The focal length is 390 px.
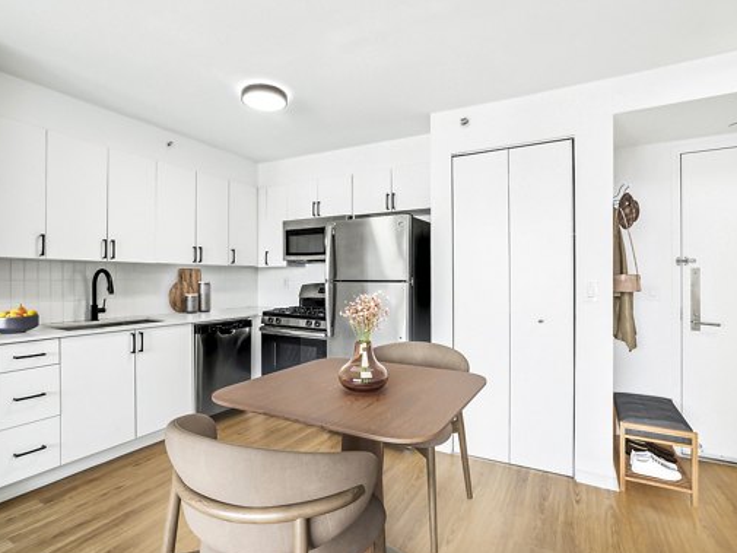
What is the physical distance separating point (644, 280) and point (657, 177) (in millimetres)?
774

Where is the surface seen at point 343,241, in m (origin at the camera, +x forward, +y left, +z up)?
(3.25, 0.21, 0.29)

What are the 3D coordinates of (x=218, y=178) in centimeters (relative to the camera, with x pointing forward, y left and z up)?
(386, 149, 97)

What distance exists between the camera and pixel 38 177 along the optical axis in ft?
8.23

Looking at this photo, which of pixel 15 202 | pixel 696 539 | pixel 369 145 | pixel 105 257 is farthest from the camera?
pixel 369 145

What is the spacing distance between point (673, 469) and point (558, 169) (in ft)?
6.36

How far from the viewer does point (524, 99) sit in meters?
2.72

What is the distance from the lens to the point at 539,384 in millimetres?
2656

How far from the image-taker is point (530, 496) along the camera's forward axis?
7.62 ft

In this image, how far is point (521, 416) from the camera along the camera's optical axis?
106 inches

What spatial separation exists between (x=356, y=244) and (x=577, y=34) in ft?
6.25

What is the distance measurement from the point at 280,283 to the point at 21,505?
9.10 feet

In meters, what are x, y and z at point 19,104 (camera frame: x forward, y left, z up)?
(2.45, 2.21, 1.09)

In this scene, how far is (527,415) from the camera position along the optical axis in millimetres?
2683

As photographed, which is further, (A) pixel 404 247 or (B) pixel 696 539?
(A) pixel 404 247

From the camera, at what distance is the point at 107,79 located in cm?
247

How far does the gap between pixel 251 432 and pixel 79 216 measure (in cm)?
208

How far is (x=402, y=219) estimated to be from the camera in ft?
9.81

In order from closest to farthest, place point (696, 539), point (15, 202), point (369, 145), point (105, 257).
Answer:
1. point (696, 539)
2. point (15, 202)
3. point (105, 257)
4. point (369, 145)

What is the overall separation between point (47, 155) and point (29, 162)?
12 cm

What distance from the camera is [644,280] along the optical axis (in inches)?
119

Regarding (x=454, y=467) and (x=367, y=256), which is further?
(x=367, y=256)

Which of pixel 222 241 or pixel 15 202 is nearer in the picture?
pixel 15 202
